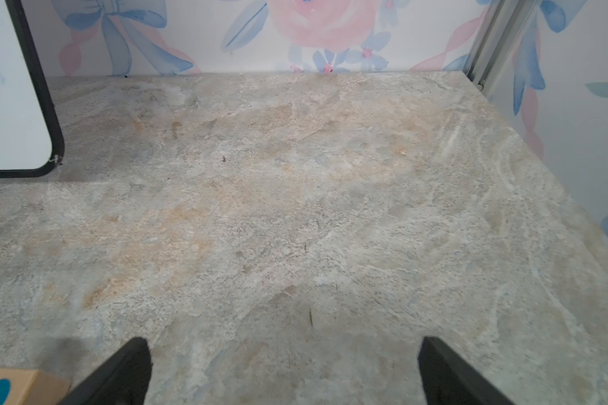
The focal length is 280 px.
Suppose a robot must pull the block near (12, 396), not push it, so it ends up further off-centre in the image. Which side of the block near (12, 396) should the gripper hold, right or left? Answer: left
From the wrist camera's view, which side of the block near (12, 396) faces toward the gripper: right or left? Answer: right
